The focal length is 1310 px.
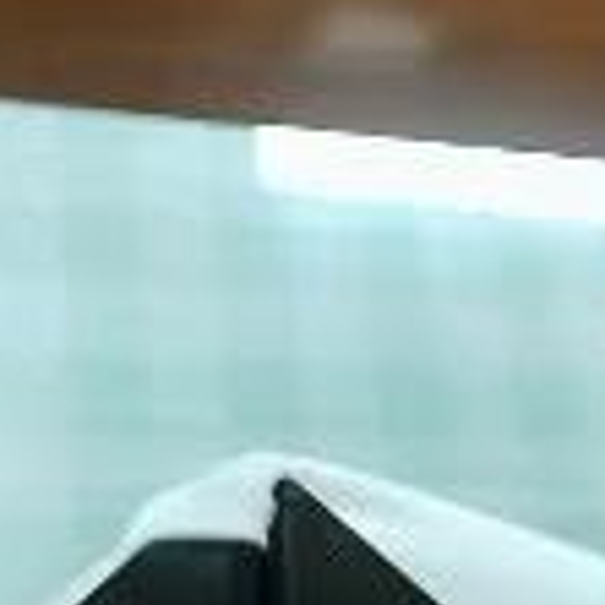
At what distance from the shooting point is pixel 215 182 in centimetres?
67.3

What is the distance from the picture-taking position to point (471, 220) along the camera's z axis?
28.24 inches

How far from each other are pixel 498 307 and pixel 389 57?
0.16 metres

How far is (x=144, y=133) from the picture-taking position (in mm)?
673

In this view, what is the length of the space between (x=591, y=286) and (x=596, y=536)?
0.482 ft

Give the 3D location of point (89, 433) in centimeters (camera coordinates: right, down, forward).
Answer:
(-9.5, 5.8, 58.1)

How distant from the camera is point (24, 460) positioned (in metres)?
0.56

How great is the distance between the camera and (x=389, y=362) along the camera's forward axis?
2.146ft

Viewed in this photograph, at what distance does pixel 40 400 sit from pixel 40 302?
5.0cm

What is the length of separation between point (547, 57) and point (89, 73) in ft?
0.94

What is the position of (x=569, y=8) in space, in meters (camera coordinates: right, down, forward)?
(0.167, -0.184, 0.823)

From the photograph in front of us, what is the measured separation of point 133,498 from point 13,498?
52mm

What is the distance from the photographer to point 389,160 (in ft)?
2.35

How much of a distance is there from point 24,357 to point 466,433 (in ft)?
0.72

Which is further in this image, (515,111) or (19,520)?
(515,111)

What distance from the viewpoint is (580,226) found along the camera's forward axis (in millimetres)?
742

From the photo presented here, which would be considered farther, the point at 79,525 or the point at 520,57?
the point at 520,57

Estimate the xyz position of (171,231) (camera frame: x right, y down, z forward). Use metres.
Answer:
(-0.065, -0.035, 0.649)

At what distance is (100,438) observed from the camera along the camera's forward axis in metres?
0.58

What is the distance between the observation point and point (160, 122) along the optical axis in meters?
0.68
